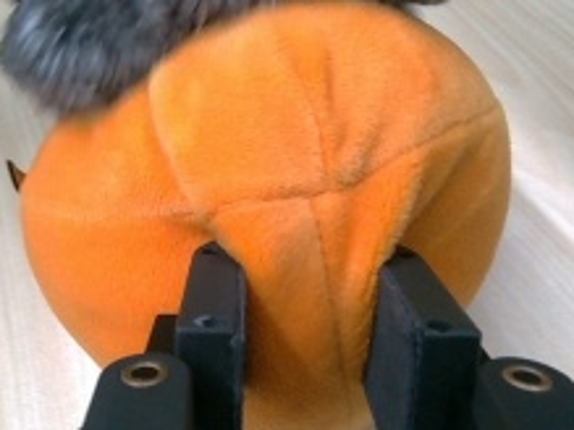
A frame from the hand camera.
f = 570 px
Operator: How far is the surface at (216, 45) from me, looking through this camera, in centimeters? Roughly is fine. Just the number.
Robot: 11
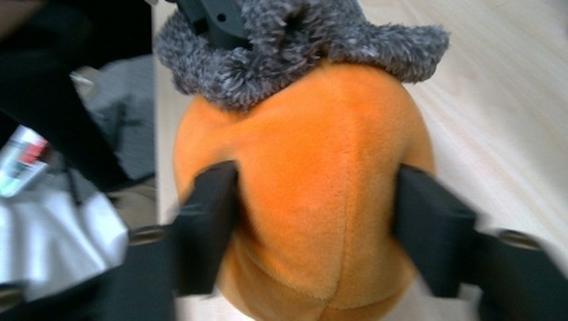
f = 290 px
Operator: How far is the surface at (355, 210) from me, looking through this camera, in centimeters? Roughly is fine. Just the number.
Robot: 8
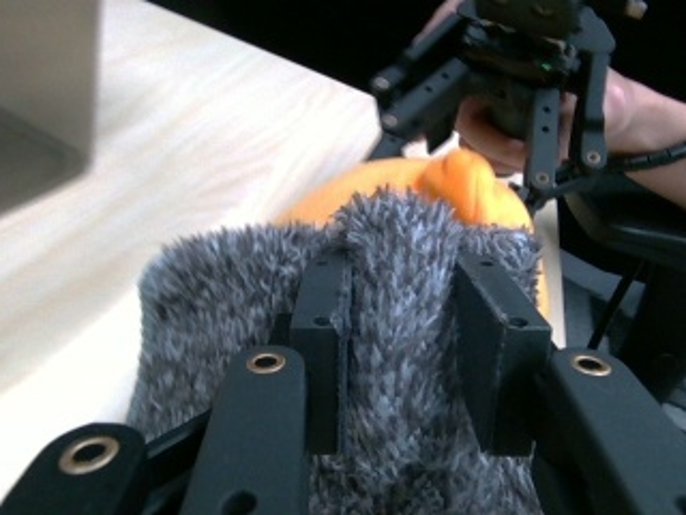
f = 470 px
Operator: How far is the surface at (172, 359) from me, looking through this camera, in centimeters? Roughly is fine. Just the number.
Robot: 11
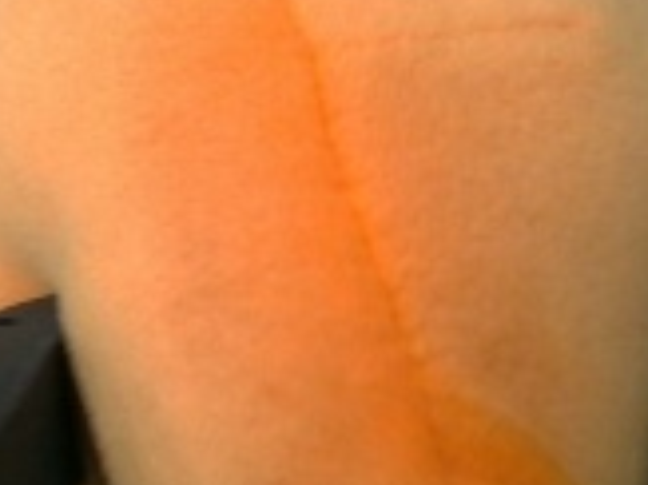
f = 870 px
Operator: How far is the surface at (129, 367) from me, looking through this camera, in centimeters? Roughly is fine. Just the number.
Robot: 8
